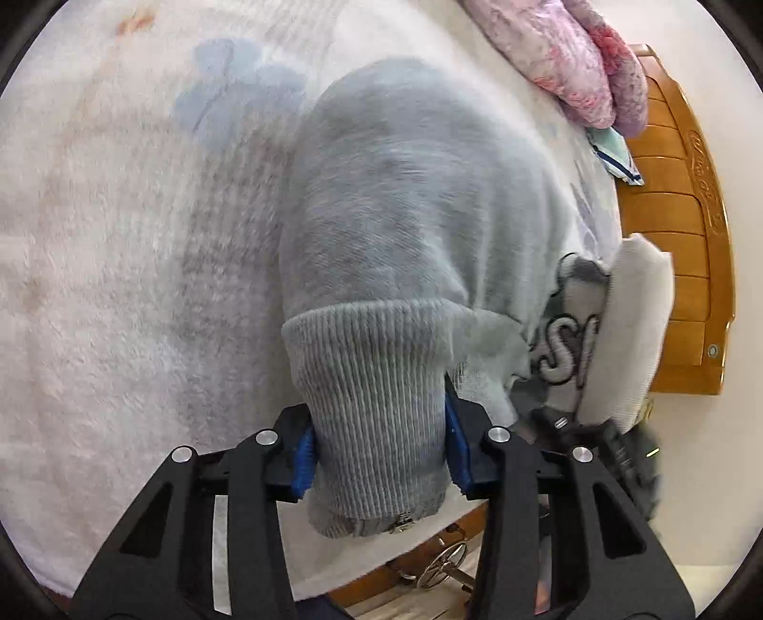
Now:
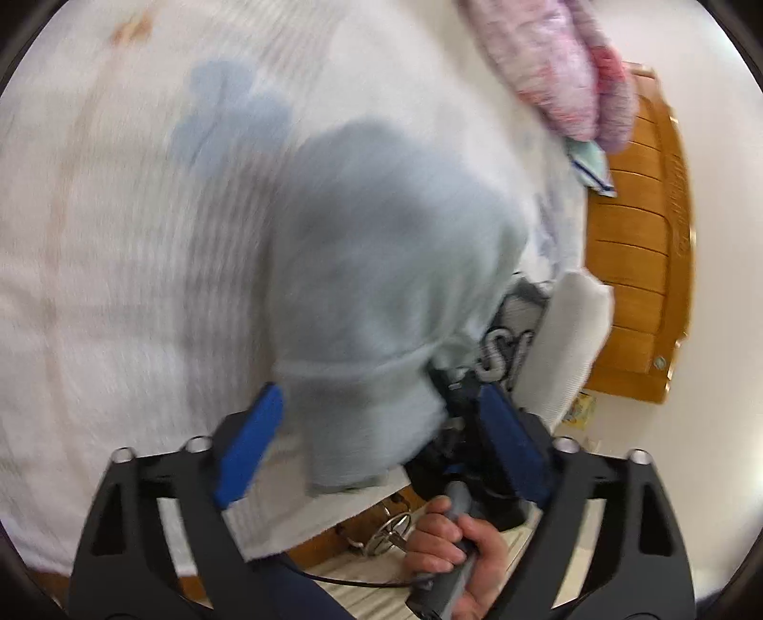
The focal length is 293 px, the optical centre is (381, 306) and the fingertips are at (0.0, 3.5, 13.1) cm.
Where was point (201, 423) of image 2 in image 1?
[203, 435]
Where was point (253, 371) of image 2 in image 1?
[273, 371]
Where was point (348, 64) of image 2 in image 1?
[358, 42]
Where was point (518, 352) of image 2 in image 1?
[585, 342]
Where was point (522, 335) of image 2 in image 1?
[588, 322]
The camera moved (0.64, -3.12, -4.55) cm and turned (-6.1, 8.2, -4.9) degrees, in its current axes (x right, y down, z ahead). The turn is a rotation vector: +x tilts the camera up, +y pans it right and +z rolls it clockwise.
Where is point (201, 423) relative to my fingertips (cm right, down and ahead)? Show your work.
Match in image 1: (203, 435)
Lens distortion: too large to triangulate
Depth by eye ≈ 16.4 cm
Right of the camera ≈ -12.6 cm
Down from the camera ≈ 8.2 cm
Offset = (right, down, depth) − fingertips = (-12.6, 8.2, 16.4) − (0.0, 3.5, 13.1) = (-12.6, 4.7, 3.3) cm
Would closing now pinch that exact spot? no
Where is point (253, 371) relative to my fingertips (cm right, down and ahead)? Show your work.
Match in image 1: (273, 371)
Lens distortion: small
Corrected for the turn = (273, 371) rotated by (6.1, -8.2, 4.9) degrees = (220, 330)
Disparity in y = 330 − 371 = -41 px
Pixels from centre = 330 − 306 = 24 px
Depth = (focal length × move down − pixels from centre × move ahead) / disparity = (293 × (-3.12) − 24 × (-4.55)) / (-41) = (-914.16 − (-109.2)) / (-41) = -804.96 / (-41) = 19.6 cm
Right of the camera ≈ -9.4 cm
Down from the camera ≈ 4.8 cm
Offset = (right, down, depth) − fingertips = (-9.4, 4.8, 19.6) − (0.0, 3.5, 13.1) = (-9.4, 1.3, 6.5) cm
Would closing now pinch that exact spot? no
